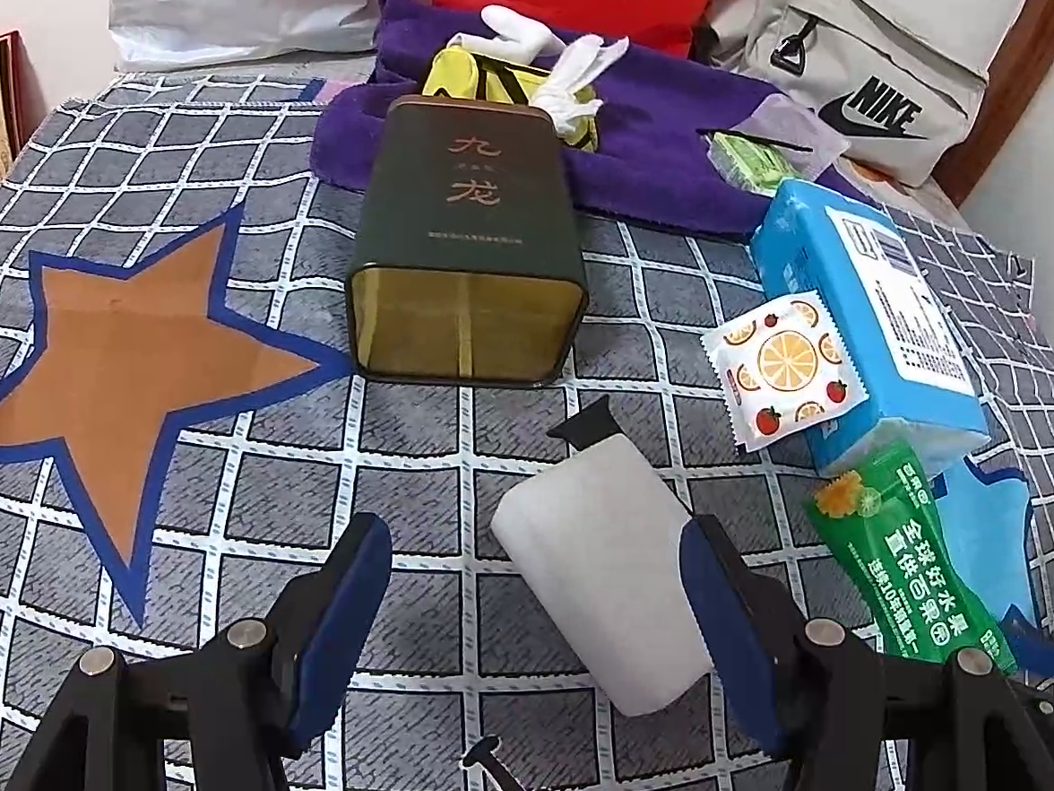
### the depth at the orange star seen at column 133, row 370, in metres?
0.181 m

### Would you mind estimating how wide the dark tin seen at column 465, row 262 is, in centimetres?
7.5 cm

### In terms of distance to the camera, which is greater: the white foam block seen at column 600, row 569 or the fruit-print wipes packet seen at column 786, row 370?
The fruit-print wipes packet

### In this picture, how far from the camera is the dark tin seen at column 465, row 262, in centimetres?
16.8 cm

